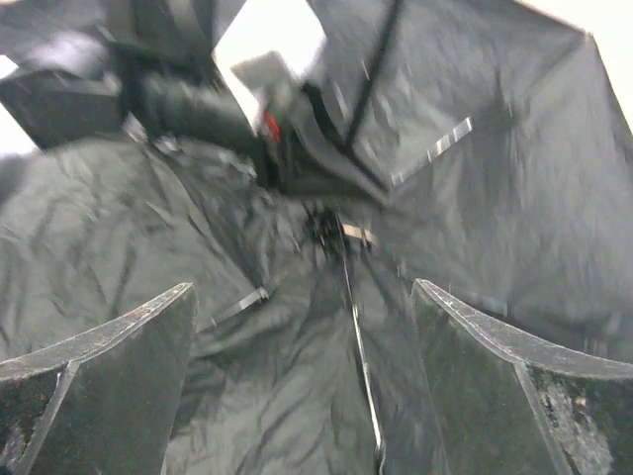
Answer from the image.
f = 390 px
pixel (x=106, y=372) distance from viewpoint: 3.4 in
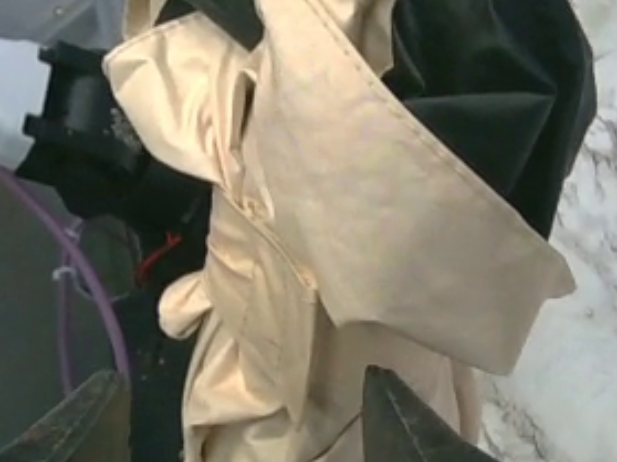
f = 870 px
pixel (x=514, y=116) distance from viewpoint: 5.0 in
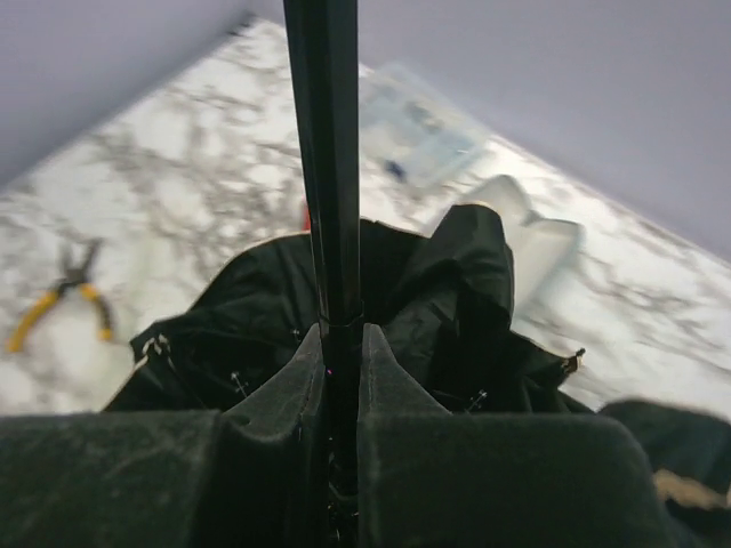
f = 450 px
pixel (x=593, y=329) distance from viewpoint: 19.7 in
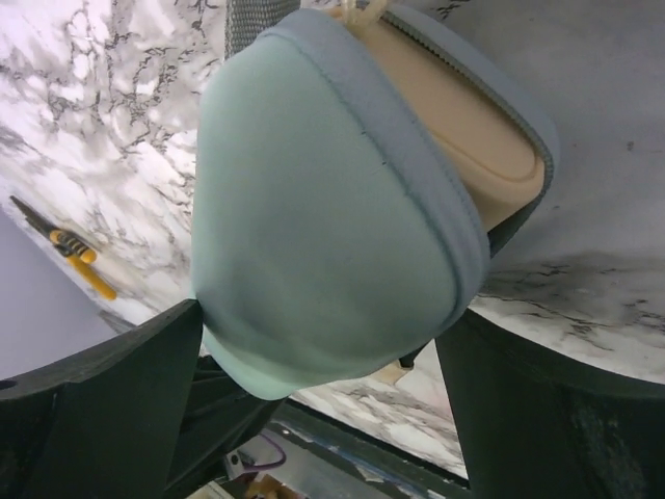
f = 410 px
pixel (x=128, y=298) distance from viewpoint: 20.4 in
